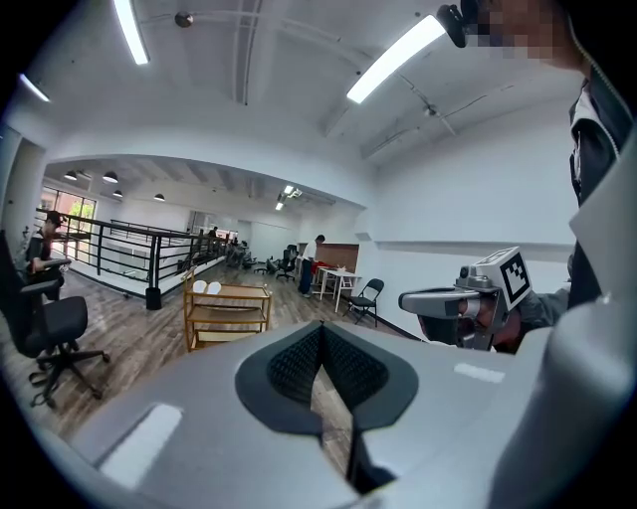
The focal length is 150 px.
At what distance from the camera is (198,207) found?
197.06 inches

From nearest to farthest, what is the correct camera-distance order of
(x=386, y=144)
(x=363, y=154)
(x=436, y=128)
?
(x=436, y=128), (x=386, y=144), (x=363, y=154)

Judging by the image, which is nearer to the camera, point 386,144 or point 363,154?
point 386,144

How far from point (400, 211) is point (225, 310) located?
276.7cm

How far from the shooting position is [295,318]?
7.287 ft

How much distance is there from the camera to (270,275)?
501.7 cm

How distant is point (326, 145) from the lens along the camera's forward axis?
2.419m

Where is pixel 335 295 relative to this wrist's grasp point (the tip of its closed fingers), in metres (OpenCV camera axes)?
(0.393, 1.133, 3.641)

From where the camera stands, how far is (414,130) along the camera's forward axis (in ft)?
5.088

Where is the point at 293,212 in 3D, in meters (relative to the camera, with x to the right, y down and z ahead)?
(-1.144, -1.586, 6.143)

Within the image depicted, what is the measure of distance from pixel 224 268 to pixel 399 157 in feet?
19.064

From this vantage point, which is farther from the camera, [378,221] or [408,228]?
[378,221]

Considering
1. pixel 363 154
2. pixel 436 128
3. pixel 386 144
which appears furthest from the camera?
pixel 363 154

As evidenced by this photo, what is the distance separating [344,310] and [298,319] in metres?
1.066

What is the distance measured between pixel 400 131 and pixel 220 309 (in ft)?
10.619

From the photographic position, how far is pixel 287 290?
144.19 inches

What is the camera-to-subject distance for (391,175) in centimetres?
254.5

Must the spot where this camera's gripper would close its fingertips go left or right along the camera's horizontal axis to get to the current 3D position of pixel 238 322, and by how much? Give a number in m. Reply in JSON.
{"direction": "left", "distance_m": 0.662}

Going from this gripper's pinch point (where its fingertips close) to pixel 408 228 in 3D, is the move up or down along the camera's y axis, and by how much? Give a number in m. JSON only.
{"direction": "up", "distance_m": 0.395}

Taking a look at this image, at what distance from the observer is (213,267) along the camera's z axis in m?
4.399

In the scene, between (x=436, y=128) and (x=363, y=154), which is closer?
(x=436, y=128)

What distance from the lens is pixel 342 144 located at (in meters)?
2.536

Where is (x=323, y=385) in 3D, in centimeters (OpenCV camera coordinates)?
(3.4, 126.7, 111.7)

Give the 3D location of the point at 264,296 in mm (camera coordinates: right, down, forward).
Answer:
(-457, 384, 1150)

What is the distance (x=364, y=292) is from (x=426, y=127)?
119.95 inches

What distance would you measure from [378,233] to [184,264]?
14.476 feet

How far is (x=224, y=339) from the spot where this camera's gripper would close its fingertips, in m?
1.699
